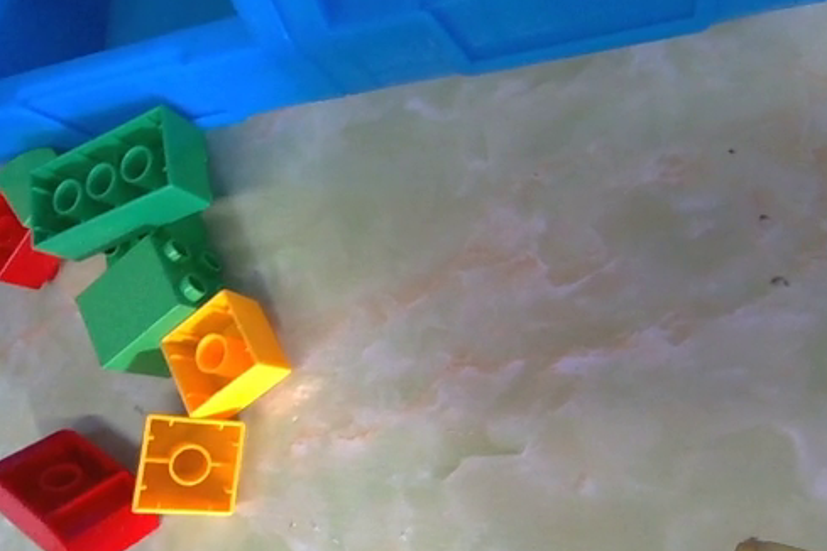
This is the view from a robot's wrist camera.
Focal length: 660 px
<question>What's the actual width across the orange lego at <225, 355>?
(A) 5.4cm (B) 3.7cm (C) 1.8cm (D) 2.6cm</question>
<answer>B</answer>
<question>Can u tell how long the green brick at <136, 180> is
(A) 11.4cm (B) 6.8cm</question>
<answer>B</answer>
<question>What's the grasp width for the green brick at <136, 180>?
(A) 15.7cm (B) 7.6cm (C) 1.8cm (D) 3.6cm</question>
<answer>D</answer>
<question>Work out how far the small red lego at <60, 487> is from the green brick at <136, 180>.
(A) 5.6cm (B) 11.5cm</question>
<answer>B</answer>
